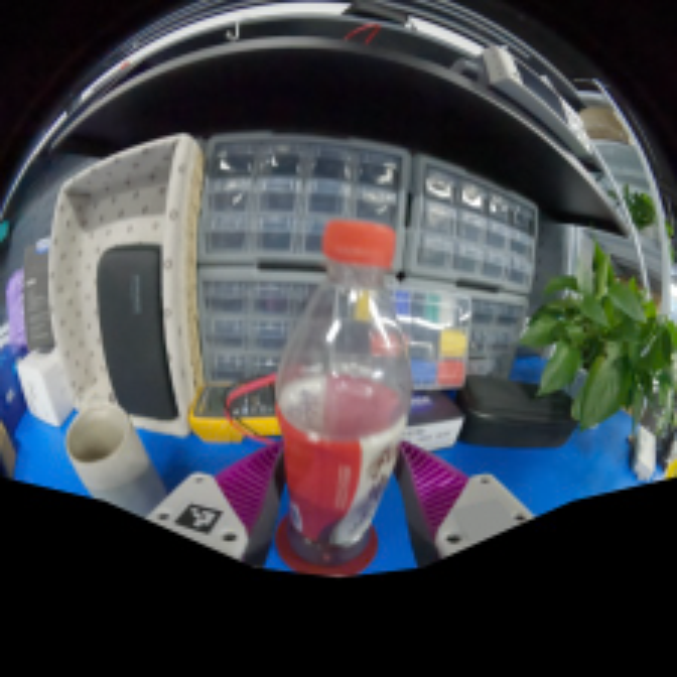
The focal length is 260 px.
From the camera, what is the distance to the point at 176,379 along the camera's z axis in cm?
24.9

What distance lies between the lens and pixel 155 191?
0.776ft

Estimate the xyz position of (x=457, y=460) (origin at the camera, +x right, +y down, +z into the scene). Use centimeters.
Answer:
(14.9, 15.7, 28.4)

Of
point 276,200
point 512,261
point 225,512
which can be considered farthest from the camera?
point 512,261

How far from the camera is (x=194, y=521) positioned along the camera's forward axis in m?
0.061

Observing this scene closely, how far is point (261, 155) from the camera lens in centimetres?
26.7

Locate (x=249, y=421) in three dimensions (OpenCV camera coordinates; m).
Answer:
(-0.103, 0.096, 0.276)

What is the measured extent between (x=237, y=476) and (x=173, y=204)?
24.0 cm

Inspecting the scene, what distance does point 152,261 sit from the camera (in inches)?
8.14

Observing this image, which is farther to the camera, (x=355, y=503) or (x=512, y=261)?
(x=512, y=261)

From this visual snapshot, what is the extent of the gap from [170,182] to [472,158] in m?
0.484

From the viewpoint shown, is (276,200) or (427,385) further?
(427,385)

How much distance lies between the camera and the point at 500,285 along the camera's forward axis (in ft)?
1.276

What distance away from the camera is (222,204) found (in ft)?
0.920

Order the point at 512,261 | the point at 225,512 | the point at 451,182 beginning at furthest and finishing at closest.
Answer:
the point at 512,261
the point at 451,182
the point at 225,512

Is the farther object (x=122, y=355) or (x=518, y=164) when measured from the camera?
(x=518, y=164)

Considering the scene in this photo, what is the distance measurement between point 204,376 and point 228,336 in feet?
0.237

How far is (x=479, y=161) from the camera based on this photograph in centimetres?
36.2

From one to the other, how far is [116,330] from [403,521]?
36.5 cm

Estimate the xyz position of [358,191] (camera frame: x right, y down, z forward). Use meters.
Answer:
(0.023, -0.188, 0.306)

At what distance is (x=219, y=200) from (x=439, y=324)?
0.332 metres

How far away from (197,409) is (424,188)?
415 millimetres

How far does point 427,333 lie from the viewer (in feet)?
1.091
